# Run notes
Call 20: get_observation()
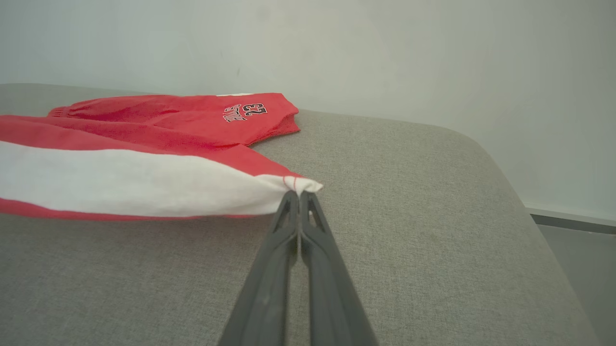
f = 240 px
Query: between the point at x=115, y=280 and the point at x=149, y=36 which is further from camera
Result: the point at x=149, y=36
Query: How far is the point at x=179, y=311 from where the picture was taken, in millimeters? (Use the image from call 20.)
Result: 167 mm
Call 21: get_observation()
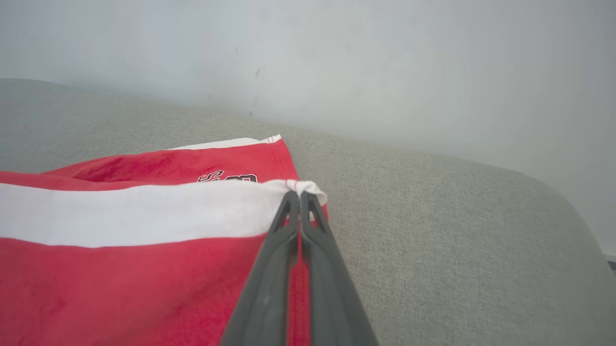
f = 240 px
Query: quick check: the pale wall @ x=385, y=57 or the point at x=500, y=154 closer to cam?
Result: the pale wall @ x=385, y=57
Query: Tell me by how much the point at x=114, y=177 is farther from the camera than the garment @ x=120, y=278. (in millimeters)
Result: 66 mm
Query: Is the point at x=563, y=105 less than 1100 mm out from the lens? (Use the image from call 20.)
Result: yes
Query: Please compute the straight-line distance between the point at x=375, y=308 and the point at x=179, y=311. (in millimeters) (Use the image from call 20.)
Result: 144 mm
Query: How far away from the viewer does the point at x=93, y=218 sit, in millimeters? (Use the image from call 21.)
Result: 207 mm
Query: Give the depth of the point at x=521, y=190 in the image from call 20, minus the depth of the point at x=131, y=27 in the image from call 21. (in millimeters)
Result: 185 mm
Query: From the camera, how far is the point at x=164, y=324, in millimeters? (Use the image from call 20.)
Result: 161 mm
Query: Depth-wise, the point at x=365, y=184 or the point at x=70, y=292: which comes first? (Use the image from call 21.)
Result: the point at x=70, y=292
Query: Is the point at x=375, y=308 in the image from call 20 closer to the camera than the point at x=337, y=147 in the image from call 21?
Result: yes
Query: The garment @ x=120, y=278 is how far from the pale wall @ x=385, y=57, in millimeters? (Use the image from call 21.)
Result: 408 mm
